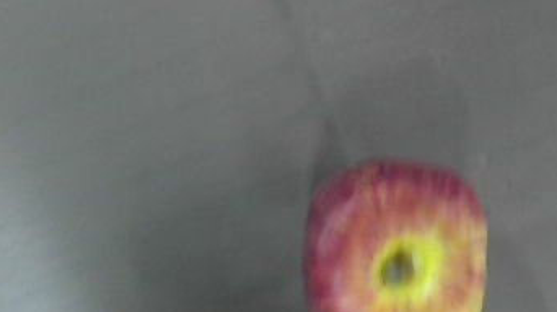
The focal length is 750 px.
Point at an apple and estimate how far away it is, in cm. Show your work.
Pixel: (394, 268)
Edges: (305, 260), (484, 260)
Size in the image = 484 - 305 = 179 px
True size: about 6.4 cm
Distance from the camera = focal length * true size / size in the image = 750 * 6.4 / 179 = 26.8 cm
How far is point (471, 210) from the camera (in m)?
0.268
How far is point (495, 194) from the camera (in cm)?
32.8
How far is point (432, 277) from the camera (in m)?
0.268
